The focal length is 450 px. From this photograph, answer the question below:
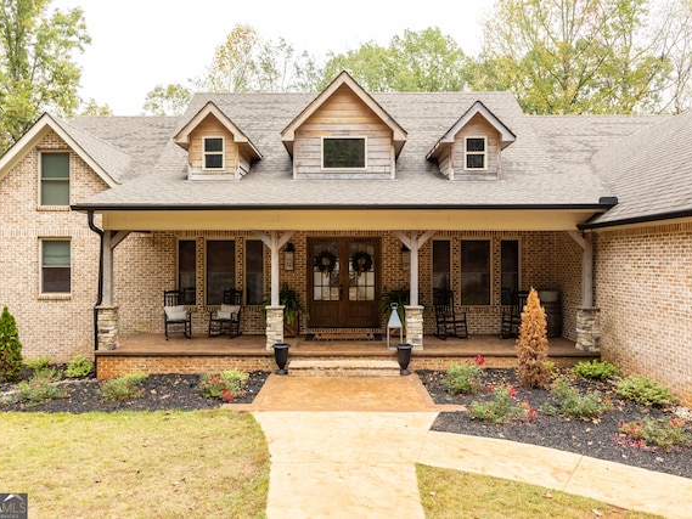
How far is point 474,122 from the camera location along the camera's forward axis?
11409mm

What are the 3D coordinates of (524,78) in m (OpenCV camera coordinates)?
(8.98, -9.12, 23.00)

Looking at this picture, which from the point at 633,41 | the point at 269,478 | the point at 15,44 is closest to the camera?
the point at 269,478

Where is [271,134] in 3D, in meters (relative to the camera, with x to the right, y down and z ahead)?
(-2.21, -3.73, 13.48)

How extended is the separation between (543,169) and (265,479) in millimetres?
10249

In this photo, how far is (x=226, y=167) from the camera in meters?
11.4

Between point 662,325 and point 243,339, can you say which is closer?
point 662,325

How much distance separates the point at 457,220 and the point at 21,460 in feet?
28.2

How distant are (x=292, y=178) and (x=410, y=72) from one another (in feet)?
63.8

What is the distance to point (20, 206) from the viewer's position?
38.3 feet

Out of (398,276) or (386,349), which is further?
(398,276)

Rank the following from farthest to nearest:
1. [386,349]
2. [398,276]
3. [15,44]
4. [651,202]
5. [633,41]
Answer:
1. [633,41]
2. [15,44]
3. [398,276]
4. [386,349]
5. [651,202]

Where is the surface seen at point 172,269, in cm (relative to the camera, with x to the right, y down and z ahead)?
(-478, 27, 1241)

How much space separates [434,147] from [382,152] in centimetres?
135

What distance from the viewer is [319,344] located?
10875mm

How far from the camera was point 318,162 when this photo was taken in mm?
11607

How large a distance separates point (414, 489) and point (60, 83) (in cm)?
2120

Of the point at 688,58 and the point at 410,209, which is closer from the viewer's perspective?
the point at 410,209

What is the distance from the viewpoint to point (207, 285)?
1261 centimetres

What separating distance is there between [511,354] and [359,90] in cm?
723

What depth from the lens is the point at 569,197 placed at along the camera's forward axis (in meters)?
10.1

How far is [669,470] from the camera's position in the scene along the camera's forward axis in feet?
17.8

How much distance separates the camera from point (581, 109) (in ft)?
73.4
